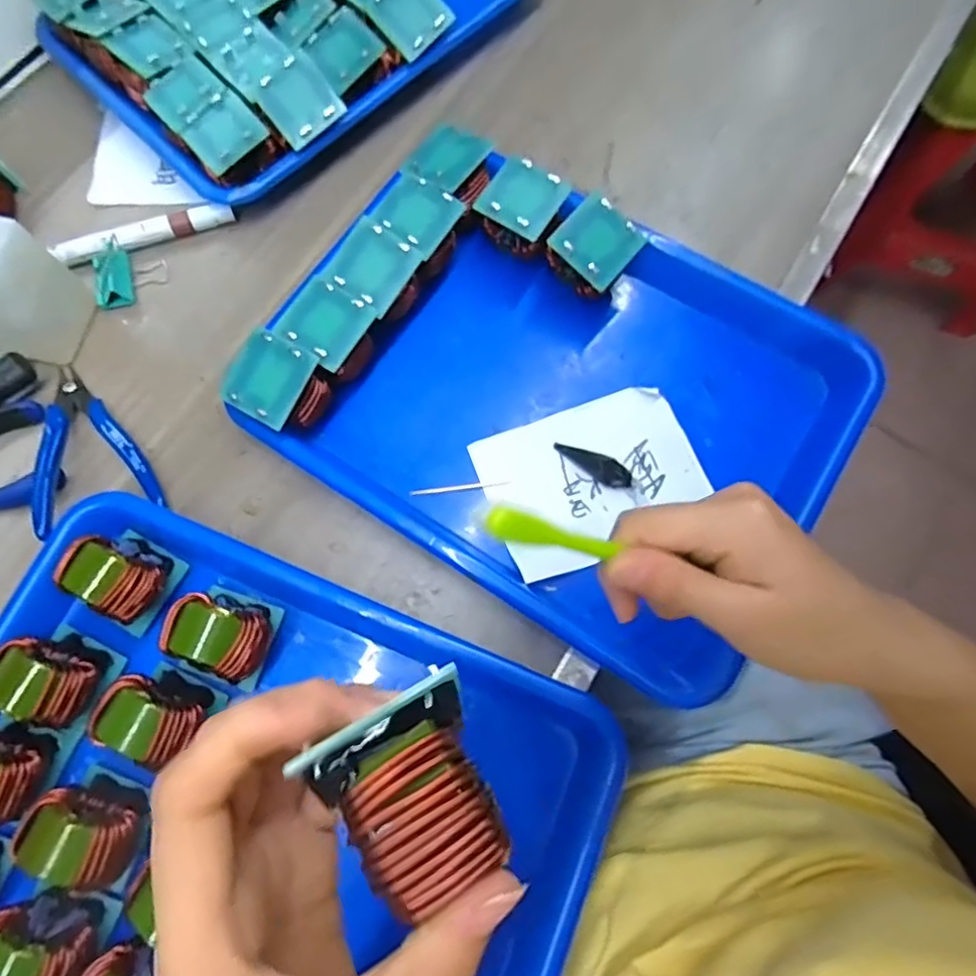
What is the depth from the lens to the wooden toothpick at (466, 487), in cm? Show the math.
Edges: (410, 493), (510, 482)
Actual size parallel to the image plane: about 6.1 cm
Size in pixels = sqrt((510 - 410)^2 + (493 - 482)^2) = 101 px
Focal length: about 600 px
Depth = focal length * actual size / size in pixels = 600 * 6.1 / 101 = 36.2 cm
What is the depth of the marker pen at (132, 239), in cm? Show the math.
Edges: (56, 258), (231, 209)
Actual size parallel to the image plane: about 12.6 cm
Size in pixels = sqrt((231 - 56)^2 + (258 - 209)^2) = 182 px
Depth = focal length * actual size / size in pixels = 600 * 12.6 / 182 = 41.5 cm
